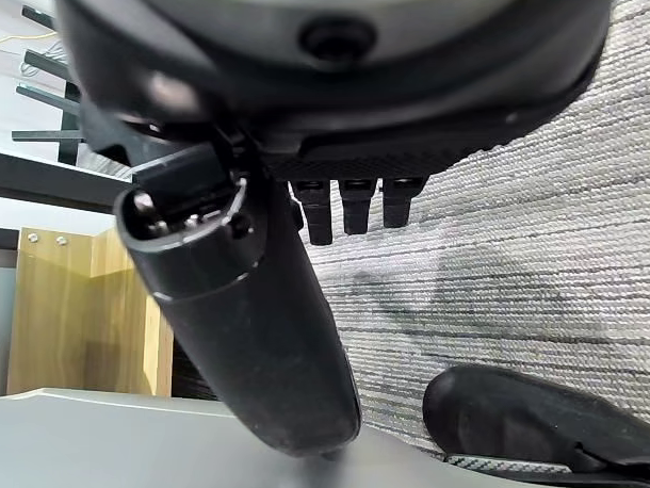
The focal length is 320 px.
Operator: The spot at pixel [165, 478] is how far from the camera? Use inches. A rough figure will do. Digits only.
Robot: 4
Operator: How far away does the spot at pixel [428, 134] sit from the point where this was shot? Use inches. A rough figure will do. Digits only.
Robot: 2
Operator: If I'm looking through this camera, how far away is the spot at pixel [584, 452]? Use inches. A rough figure will do. Digits only.
Robot: 6
Operator: distance the spot at pixel [428, 134] and the spot at pixel [584, 452]
Use inches. A rough figure will do. Digits only.
Robot: 7
Operator: Between the spot at pixel [270, 321] and the spot at pixel [66, 362], what's the distance? Use inches. A rough figure will do. Digits only.
Robot: 19
Operator: Report the depth value at the spot at pixel [377, 451]. Use inches. A rough figure will do. Digits only.
Robot: 5
Operator: Between the spot at pixel [270, 321] and the spot at pixel [66, 362], which is at greater depth?
Robot: spot at pixel [66, 362]
Operator: Could you check if the spot at pixel [263, 312] is closer to the camera than 5.4 inches? Reply YES or NO.
Robot: YES
